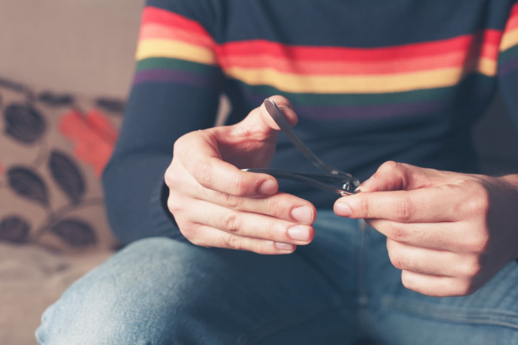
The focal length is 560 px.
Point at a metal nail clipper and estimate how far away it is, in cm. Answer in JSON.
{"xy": [313, 180], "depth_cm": 35.7}
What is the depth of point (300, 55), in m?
0.47
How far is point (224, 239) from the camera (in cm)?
35.7
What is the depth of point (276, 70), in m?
0.47
